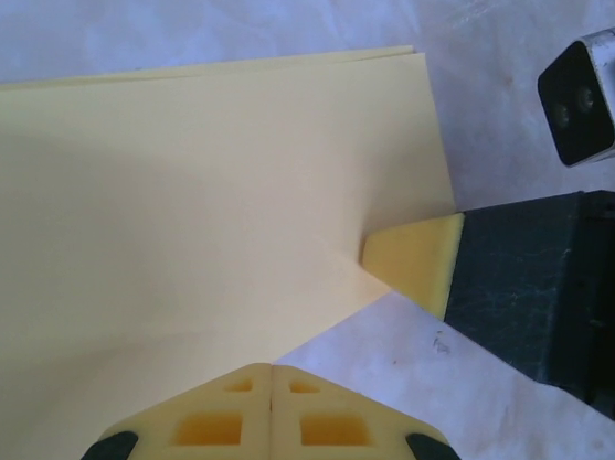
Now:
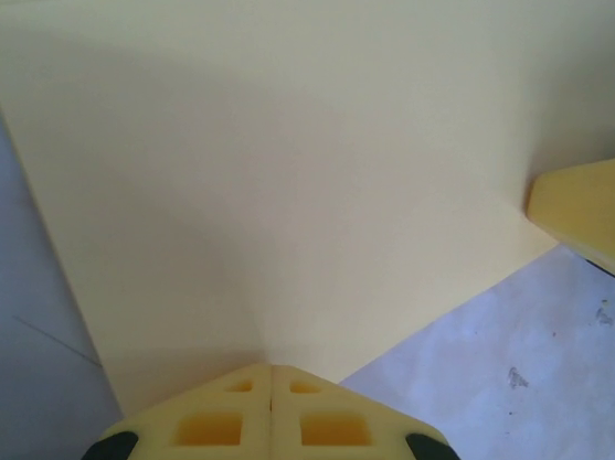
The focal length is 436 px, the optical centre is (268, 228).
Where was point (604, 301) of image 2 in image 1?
[439, 332]
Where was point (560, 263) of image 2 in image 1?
[394, 302]
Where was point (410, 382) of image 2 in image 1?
hidden
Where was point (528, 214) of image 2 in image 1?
[363, 265]
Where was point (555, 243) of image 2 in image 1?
[388, 289]
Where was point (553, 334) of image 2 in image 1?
[394, 362]
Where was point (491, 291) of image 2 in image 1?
[332, 329]
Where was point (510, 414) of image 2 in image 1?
hidden
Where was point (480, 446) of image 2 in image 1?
out of view
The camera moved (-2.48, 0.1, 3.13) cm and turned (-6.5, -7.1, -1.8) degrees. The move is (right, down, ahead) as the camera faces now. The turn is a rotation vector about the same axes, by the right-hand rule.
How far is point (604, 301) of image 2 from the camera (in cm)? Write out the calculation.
Same point in image 1: (439, 332)
Lens distortion: small
With the camera's turn undone = (439, 332) rotated by (6.5, 7.1, 1.8) degrees = (498, 292)
Disparity in x = 498 - 604 = -106 px
Pixels from centre = 498 - 268 = 230 px
Depth = (focal length * move right - pixels from centre * move ahead) / disparity = (436 * (-2.48) - 230 * 3.13) / (-106) = (-1081.28 - 719.9) / (-106) = -1801.18 / (-106) = 17.0 cm
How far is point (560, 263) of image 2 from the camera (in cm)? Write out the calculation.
Same point in image 1: (394, 302)
Lens distortion: small
With the camera's turn undone = (394, 302) rotated by (6.5, 7.1, 1.8) degrees = (451, 259)
Disparity in x = 451 - 560 = -109 px
Pixels from centre = 451 - 268 = 183 px
Depth = (focal length * move right - pixels from centre * move ahead) / disparity = (436 * (-2.48) - 183 * 3.13) / (-109) = (-1081.28 - 572.79) / (-109) = -1654.07 / (-109) = 15.2 cm
